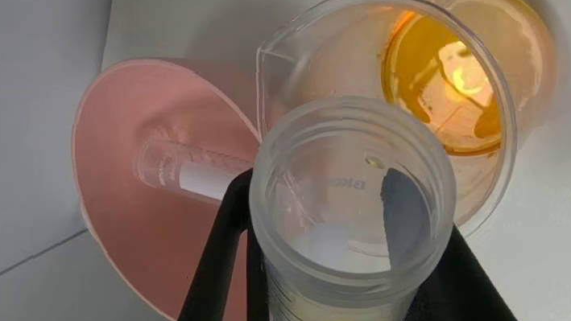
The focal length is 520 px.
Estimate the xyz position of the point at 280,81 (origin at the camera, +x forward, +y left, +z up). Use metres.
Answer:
(0.175, 0.002, 0.026)

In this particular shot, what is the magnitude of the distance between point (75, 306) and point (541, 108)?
1.613ft

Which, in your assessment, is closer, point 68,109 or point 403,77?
point 403,77

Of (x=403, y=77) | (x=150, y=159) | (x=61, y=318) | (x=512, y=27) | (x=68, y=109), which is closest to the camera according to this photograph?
(x=512, y=27)

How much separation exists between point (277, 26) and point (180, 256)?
0.148m

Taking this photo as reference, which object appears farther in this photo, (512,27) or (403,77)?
(403,77)

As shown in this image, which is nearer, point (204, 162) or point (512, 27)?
point (512, 27)

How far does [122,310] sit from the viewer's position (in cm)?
65.0

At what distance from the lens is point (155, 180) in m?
0.301

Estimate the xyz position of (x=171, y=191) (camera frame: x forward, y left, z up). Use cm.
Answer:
(30.0, 6.6, -1.9)

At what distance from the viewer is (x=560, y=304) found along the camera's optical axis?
24.8cm

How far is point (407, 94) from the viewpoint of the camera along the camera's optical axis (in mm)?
249

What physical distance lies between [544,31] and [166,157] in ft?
0.648

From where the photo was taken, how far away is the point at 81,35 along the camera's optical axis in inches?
13.27

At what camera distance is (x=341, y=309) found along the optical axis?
0.297ft

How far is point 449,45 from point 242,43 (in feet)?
0.384

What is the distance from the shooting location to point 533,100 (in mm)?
226

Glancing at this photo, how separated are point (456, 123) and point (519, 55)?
3.8 centimetres

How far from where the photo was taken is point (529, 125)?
23.1cm

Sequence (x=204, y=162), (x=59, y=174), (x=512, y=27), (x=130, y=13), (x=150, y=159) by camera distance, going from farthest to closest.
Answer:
(x=59, y=174) > (x=130, y=13) > (x=150, y=159) > (x=204, y=162) > (x=512, y=27)

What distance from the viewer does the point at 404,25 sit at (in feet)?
0.784

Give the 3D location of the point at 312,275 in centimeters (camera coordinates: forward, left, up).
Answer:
(8.5, -0.4, -1.9)

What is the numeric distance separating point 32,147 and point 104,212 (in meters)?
0.091
